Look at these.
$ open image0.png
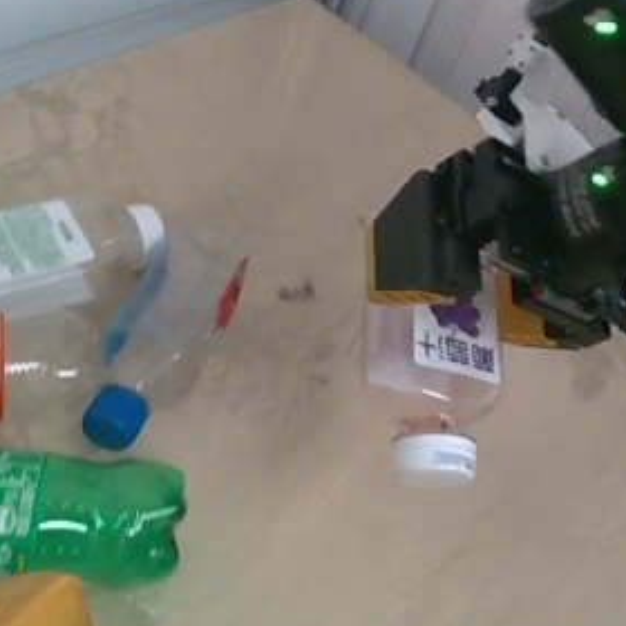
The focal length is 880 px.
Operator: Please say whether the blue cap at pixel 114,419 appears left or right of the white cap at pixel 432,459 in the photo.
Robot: Left.
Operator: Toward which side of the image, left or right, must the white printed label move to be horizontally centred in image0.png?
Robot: Left.
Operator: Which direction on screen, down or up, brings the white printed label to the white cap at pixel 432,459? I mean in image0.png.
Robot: Down.
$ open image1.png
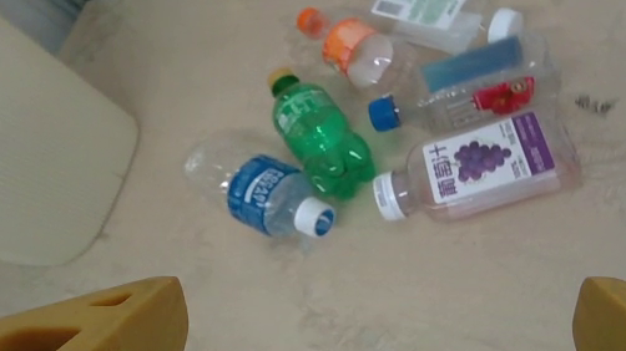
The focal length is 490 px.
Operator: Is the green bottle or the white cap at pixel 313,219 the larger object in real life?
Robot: The green bottle.
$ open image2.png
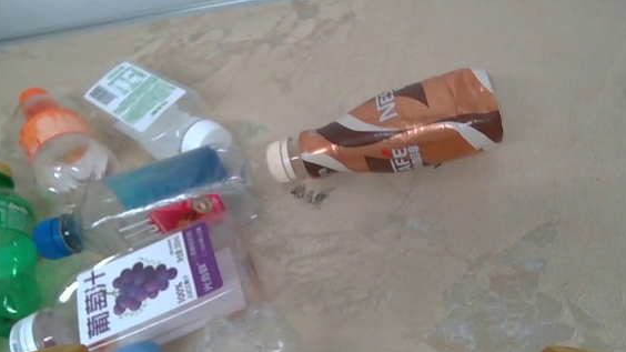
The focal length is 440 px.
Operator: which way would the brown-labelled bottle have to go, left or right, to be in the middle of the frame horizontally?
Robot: Left.
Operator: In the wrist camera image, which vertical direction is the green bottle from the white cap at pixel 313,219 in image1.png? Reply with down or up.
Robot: Up.
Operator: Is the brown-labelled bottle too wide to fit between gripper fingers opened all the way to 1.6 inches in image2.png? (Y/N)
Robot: Y.
